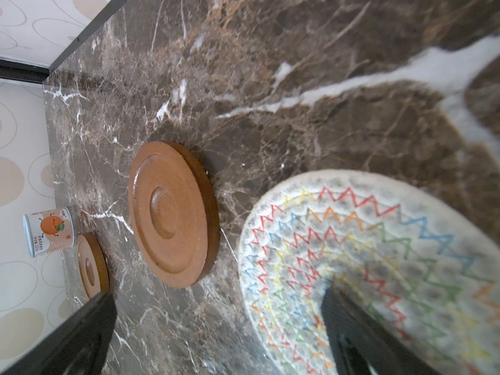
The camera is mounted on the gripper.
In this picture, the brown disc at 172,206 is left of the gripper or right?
Left

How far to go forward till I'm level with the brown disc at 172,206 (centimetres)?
8.0 cm

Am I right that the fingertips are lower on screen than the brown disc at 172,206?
Yes

